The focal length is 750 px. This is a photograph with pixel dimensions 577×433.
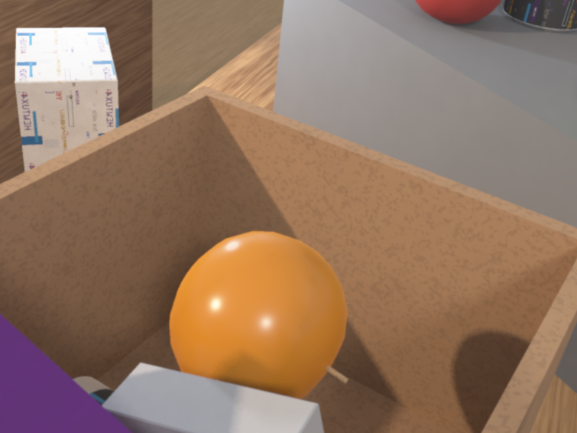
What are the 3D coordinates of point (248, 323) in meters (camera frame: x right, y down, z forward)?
(-0.016, 0.042, 0.298)

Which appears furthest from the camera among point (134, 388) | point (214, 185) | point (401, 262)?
point (214, 185)

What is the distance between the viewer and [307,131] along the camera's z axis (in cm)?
44.4

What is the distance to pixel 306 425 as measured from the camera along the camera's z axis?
0.260 meters

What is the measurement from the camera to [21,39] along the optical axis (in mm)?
526

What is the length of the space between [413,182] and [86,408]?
241mm

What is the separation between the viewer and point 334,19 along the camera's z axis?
681 mm

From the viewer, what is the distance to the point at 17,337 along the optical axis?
9.12 inches

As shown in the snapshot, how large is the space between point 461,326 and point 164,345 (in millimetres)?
206

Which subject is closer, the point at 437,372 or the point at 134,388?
the point at 134,388

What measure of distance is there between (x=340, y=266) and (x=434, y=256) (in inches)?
2.64

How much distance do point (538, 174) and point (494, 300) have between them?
0.132 meters

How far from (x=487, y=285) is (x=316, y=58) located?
36.8 centimetres

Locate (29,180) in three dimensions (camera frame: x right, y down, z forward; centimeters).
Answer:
(-12.9, -1.8, 37.1)

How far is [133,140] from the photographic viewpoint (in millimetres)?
425

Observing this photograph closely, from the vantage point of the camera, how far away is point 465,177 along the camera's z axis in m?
0.576

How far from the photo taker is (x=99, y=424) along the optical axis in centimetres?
22.8

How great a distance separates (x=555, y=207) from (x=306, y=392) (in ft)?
0.866

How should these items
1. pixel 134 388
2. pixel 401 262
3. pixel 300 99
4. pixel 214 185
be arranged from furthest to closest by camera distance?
1. pixel 300 99
2. pixel 214 185
3. pixel 401 262
4. pixel 134 388

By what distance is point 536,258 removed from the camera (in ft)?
1.294

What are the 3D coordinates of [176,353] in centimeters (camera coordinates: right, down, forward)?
(-4.8, 5.9, 32.1)

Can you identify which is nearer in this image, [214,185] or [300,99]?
[214,185]
